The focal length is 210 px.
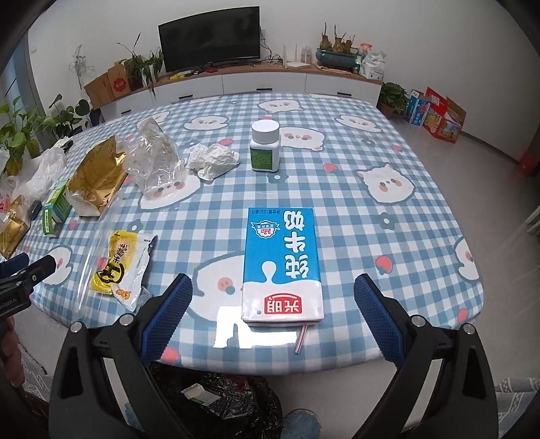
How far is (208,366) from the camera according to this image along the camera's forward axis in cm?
15.1

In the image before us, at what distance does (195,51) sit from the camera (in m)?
1.040

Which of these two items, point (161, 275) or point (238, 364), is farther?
point (161, 275)

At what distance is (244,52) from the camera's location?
3.628 ft

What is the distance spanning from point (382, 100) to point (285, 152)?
1.547 m

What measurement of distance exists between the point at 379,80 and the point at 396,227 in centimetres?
149.0

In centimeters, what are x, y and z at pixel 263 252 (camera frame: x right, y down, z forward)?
(-1.1, 2.8, 17.8)

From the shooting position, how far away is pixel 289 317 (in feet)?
0.478

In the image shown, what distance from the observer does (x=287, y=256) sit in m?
0.177

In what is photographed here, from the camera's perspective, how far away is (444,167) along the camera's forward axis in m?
1.148

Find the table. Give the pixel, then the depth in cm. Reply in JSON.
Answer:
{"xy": [387, 188], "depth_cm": 28.8}

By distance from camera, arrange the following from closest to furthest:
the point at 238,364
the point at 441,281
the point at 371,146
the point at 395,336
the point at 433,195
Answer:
the point at 395,336
the point at 238,364
the point at 441,281
the point at 433,195
the point at 371,146

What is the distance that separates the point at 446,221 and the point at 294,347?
11.64 inches

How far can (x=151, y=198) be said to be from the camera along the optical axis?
0.889 feet

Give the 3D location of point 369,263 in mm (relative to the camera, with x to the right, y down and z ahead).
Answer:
(106, 50, 215)

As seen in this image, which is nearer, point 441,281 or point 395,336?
point 395,336

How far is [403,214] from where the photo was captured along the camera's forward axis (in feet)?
0.850

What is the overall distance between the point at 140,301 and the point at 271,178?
9.14 inches
